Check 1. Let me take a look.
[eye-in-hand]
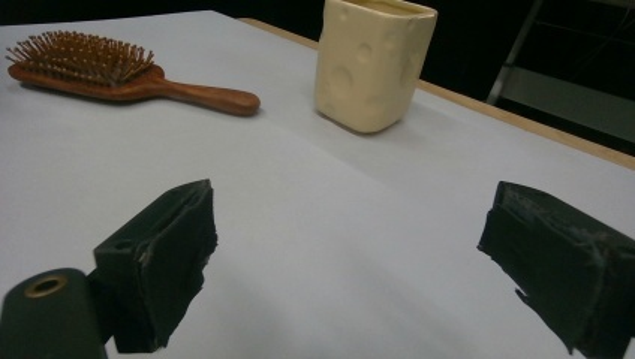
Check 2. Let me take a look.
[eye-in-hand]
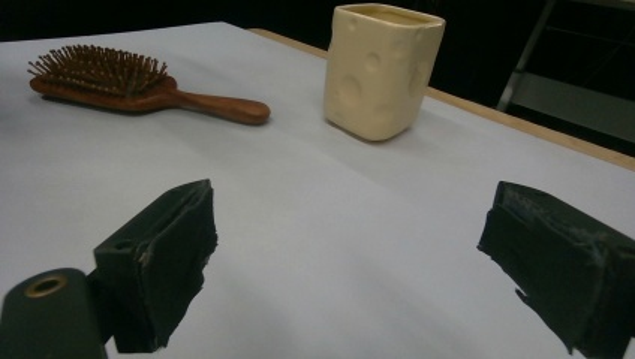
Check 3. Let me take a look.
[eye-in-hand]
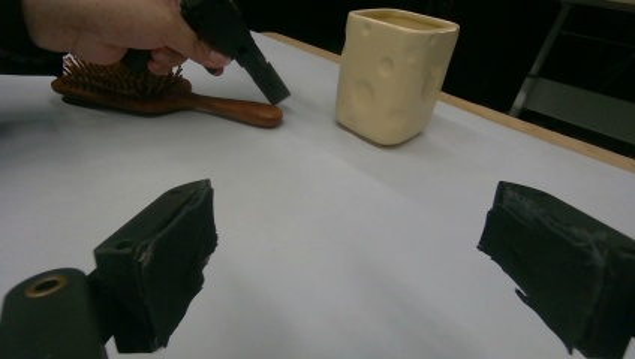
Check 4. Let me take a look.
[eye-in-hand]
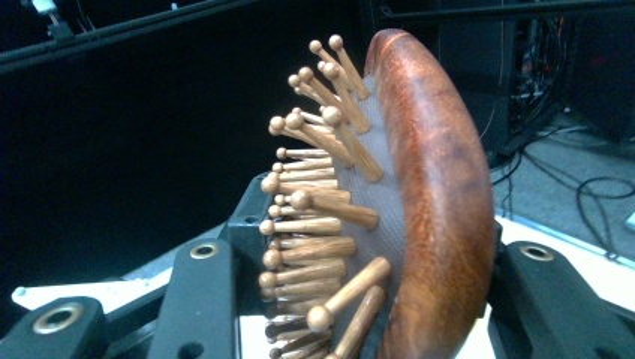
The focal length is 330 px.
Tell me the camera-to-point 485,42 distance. That's 131 centimeters.
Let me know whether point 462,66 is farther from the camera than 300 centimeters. Nope.
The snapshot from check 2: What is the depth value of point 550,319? Close to 7 centimeters.
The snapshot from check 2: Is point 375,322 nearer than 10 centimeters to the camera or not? Nope.
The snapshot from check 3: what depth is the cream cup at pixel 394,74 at Maybe 27 centimeters.
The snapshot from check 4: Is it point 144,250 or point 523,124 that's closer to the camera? Point 144,250 is closer.
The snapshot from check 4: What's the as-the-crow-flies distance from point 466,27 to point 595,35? About 61 centimeters.
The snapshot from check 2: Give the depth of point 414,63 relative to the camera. I'd estimate 28 centimeters.
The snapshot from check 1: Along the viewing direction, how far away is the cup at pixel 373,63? Somewhere near 27 centimeters.
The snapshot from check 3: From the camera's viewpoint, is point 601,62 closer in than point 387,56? Nope.
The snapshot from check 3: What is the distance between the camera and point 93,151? 27 centimeters from the camera.
